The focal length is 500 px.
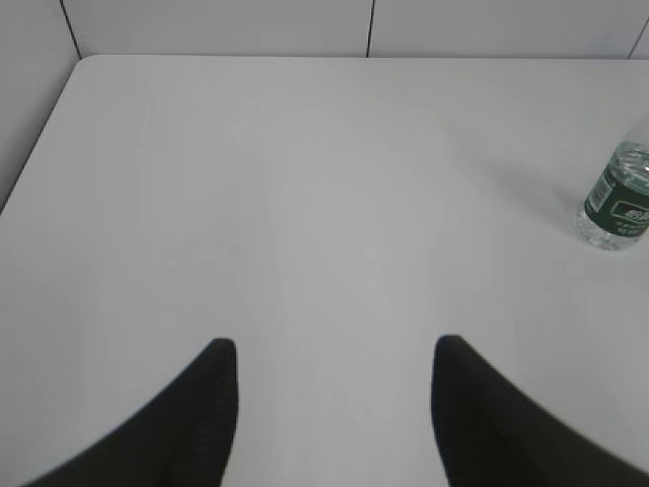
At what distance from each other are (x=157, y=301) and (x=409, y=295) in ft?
0.72

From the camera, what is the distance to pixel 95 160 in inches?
21.61

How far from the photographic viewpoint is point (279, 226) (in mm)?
495

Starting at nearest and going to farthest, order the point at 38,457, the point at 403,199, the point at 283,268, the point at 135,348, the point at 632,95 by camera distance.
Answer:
the point at 38,457 → the point at 135,348 → the point at 283,268 → the point at 403,199 → the point at 632,95

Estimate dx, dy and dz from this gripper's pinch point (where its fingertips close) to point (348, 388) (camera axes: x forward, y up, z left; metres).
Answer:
(0.265, -0.089, -0.016)

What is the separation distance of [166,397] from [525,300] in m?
0.41

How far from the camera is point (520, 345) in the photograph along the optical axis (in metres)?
0.42

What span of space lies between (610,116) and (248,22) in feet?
1.61

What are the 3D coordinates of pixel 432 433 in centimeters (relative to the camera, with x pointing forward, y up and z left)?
(36.5, -15.0, -7.8)

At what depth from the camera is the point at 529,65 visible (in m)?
0.72

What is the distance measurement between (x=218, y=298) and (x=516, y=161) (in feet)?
1.21

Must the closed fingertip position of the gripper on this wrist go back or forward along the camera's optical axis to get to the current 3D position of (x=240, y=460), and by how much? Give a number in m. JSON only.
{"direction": "forward", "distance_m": 0.228}

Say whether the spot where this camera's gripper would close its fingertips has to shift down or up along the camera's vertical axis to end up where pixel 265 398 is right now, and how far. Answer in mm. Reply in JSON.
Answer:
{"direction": "down", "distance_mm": 94}

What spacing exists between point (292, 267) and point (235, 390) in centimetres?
34.4

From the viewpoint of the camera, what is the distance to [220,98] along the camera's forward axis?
2.093ft

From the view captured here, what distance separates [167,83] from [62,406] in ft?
1.41

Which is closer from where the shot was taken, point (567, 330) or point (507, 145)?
point (567, 330)

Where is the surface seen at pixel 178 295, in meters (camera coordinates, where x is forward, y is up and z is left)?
(0.436, -0.060, 0.127)

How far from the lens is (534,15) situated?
2.291ft

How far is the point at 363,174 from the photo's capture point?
0.55 m

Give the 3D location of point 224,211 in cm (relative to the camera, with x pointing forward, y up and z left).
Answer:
(50.6, 1.6, 10.1)

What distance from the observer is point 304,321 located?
16.66 inches

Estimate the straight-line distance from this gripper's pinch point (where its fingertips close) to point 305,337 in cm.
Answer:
29.9

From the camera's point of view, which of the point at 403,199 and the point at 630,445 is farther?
the point at 403,199

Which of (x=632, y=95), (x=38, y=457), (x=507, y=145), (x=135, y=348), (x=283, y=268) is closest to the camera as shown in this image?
(x=38, y=457)

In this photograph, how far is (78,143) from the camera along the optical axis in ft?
1.86
